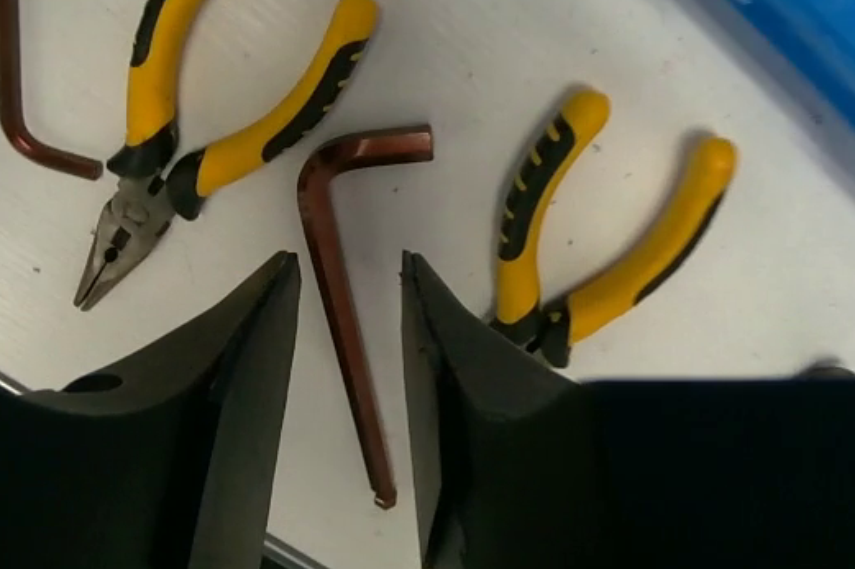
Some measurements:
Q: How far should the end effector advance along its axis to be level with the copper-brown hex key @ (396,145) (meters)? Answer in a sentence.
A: In the pointing direction, the distance still to close between the jaws and the copper-brown hex key @ (396,145) is 0.053 meters.
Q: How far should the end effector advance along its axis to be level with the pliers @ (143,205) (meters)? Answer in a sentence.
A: In the pointing direction, the distance still to close between the jaws and the pliers @ (143,205) is 0.050 meters.
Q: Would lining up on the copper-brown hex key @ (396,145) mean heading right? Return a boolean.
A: True
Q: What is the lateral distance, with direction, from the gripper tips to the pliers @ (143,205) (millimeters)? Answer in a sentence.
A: To line the gripper up with the pliers @ (143,205), it needs to move 71 millimeters left.
